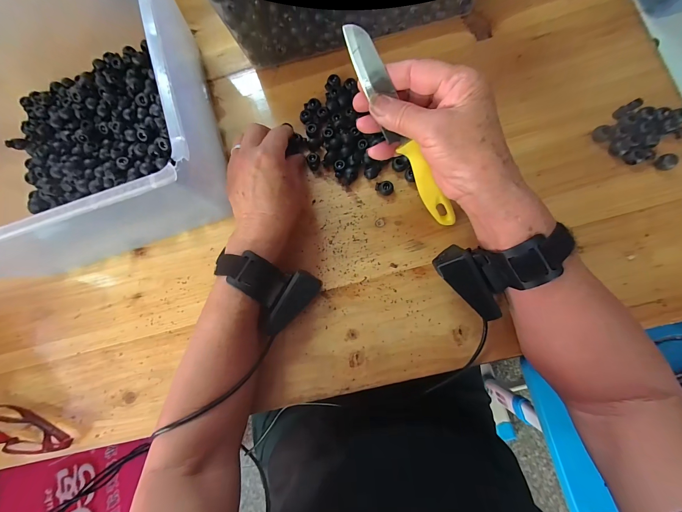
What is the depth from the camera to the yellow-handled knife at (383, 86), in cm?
25.1
